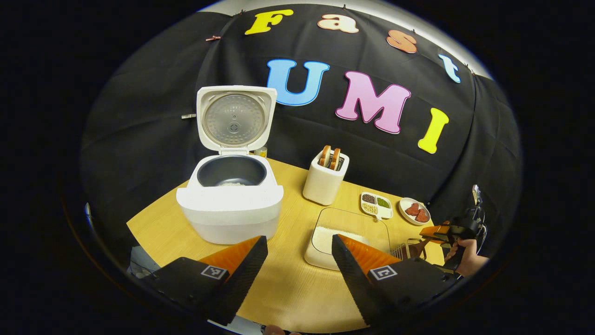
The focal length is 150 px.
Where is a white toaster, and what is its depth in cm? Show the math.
Location: (325, 179)
Endpoints: (308, 170), (341, 182)
Span in pixels = √((341 - 308)² + (182 - 170)²) = 35 px
Physical span ≈ 11.9 cm
Distance = focal length · physical span / span in pixels = 150 · 11.9 / 35 = 51.0 cm
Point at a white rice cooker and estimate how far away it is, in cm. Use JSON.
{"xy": [230, 209], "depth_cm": 23.1}
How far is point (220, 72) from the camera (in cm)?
63.5
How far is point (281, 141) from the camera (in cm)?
79.8
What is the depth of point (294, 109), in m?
0.700
